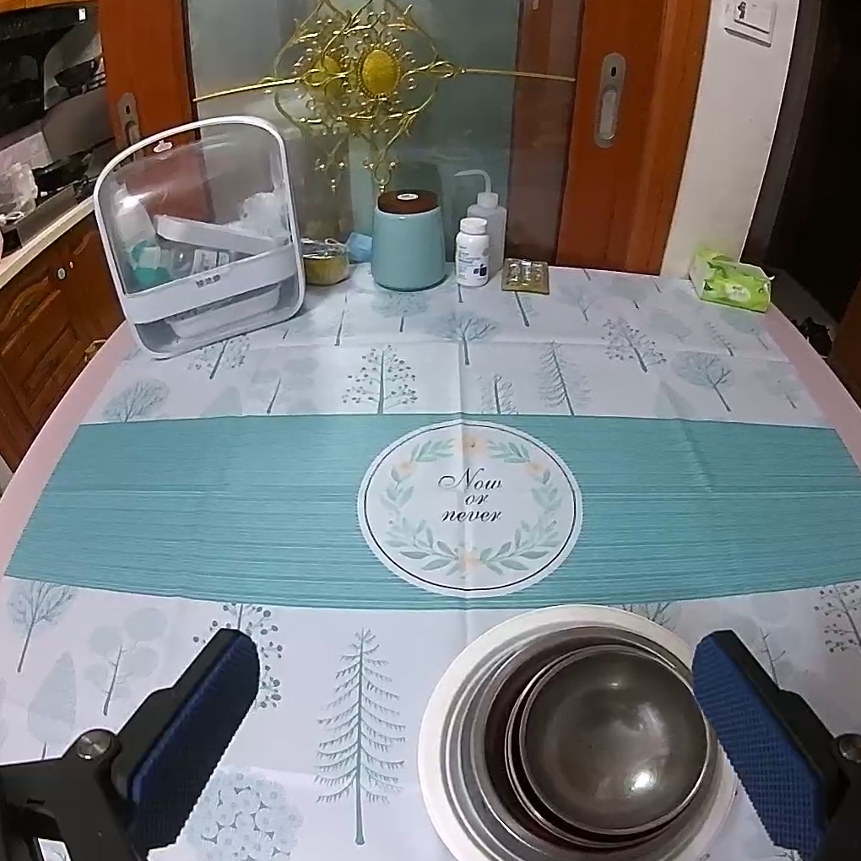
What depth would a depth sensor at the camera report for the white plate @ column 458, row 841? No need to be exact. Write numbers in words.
twenty-seven centimetres
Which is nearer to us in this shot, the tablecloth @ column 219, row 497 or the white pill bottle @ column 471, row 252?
the tablecloth
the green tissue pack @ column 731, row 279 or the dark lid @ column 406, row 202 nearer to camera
the dark lid
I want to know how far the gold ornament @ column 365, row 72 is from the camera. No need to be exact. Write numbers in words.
fifty-seven centimetres
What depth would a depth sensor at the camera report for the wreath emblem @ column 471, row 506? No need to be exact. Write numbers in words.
forty-six centimetres
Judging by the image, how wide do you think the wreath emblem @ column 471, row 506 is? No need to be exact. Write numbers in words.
twenty centimetres
